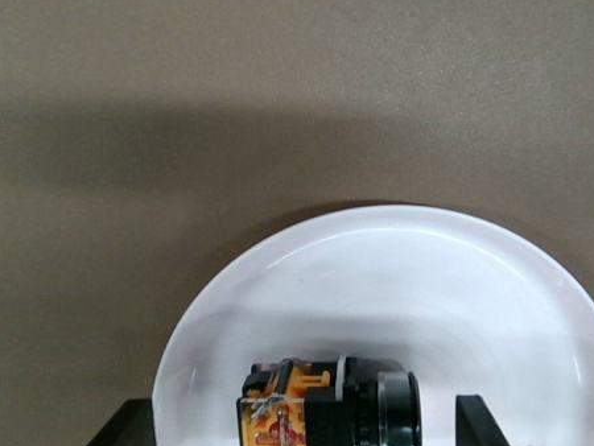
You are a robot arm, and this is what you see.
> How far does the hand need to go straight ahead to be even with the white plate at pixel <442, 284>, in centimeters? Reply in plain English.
Measured along the approach axis, the fingertips are short of the white plate at pixel <442, 284> by 4 centimeters.
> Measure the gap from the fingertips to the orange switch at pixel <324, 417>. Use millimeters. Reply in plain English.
Straight-line range from the fingertips to the orange switch at pixel <324, 417>: 22 millimeters.
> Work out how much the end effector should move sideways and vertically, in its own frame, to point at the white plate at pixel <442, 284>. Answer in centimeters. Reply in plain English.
In the gripper's frame, pointing the fingers straight at the white plate at pixel <442, 284> calls for a shift of 5 centimeters to the right and 3 centimeters up.
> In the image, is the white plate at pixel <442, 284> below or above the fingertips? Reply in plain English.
In the image, the white plate at pixel <442, 284> is above the fingertips.
